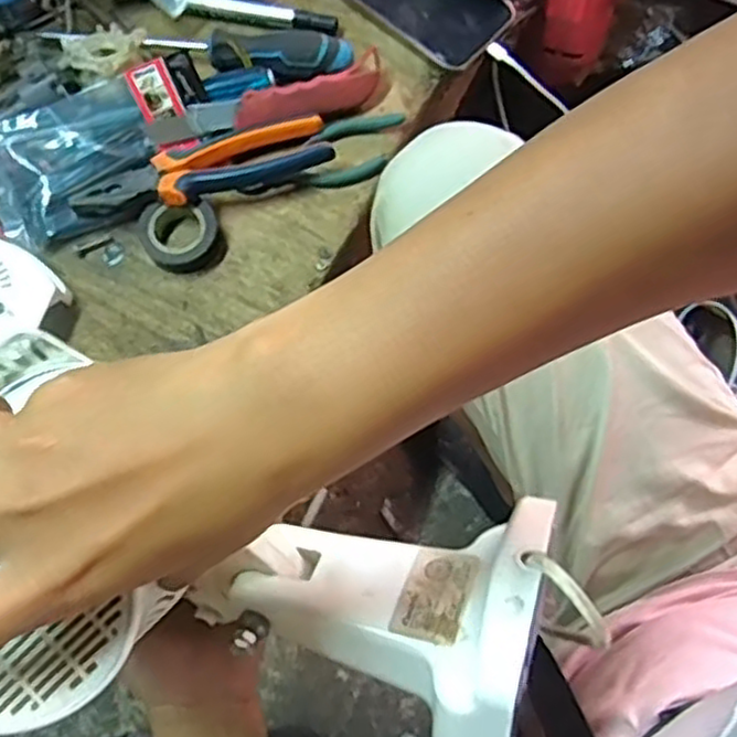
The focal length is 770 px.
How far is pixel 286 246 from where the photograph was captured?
57.9 cm

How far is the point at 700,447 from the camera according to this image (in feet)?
1.545

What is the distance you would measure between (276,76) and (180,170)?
0.380 feet

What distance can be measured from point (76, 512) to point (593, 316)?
6.39 inches

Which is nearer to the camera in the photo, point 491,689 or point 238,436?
point 238,436

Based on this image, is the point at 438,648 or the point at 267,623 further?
the point at 267,623

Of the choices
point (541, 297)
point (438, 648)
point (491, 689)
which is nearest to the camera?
point (541, 297)

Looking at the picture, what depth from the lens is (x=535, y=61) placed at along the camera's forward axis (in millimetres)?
803

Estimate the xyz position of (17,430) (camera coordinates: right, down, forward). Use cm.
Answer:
(-11.0, 1.9, 24.0)

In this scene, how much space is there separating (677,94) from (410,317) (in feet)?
0.290

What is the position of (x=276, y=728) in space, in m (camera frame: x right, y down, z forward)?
(-0.088, 0.345, 0.737)

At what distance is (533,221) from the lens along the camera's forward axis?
0.206 metres

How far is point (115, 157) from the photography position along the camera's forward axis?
22.53 inches

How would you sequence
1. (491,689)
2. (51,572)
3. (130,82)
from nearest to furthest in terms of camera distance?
(51,572)
(491,689)
(130,82)

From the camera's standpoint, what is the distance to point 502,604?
302mm

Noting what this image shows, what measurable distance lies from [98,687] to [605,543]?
1.060 feet

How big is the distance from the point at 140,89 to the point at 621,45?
19.63 inches

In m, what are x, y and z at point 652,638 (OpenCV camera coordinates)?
(0.152, 0.144, 0.412)

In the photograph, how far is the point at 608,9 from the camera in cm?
72.8

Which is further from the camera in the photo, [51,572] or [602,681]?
[602,681]

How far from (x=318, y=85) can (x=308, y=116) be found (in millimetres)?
24

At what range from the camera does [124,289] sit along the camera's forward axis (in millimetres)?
574

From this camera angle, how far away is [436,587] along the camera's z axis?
1.158ft
